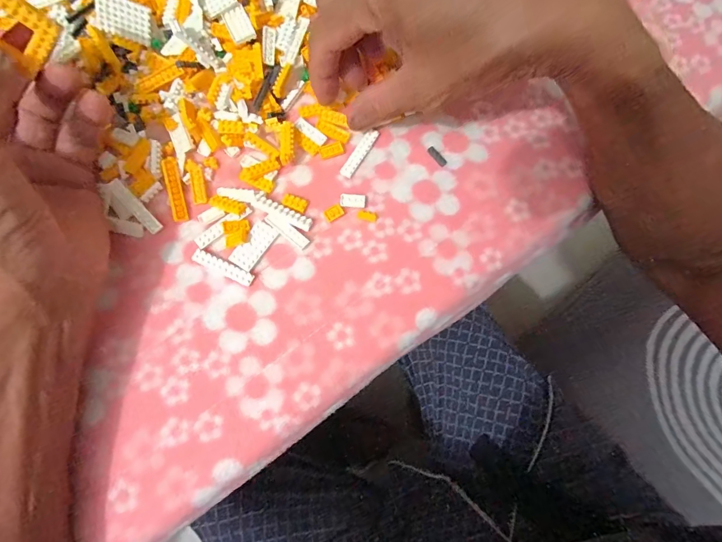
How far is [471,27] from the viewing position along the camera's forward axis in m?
0.174

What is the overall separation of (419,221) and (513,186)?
73 millimetres

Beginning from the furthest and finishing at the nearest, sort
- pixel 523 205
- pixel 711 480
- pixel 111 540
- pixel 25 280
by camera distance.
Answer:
pixel 711 480 → pixel 523 205 → pixel 111 540 → pixel 25 280

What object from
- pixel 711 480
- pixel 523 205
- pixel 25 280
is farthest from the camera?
pixel 711 480

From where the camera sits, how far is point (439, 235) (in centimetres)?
25.5

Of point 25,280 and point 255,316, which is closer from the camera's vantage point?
point 25,280

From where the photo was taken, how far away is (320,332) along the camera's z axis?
0.778ft

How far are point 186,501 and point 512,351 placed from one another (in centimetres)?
37.8

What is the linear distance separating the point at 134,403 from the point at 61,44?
9.41 inches

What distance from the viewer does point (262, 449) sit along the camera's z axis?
22.3 cm

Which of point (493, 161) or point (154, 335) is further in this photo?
point (493, 161)

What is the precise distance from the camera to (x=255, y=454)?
222mm

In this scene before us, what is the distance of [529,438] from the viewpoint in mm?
423

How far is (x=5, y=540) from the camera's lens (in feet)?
0.546

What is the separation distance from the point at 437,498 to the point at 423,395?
0.380 ft

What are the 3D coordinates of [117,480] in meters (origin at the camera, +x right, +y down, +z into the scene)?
(-0.133, 0.115, 0.211)

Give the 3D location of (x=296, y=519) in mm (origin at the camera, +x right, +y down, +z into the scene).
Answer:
(-71, 274, 422)

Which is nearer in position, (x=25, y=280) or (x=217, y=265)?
(x=25, y=280)

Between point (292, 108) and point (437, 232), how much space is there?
136 mm

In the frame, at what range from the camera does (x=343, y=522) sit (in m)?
0.425

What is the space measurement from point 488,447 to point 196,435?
1.152 feet

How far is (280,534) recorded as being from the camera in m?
0.411

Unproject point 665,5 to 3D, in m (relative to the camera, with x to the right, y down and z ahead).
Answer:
(0.243, -0.212, 0.307)
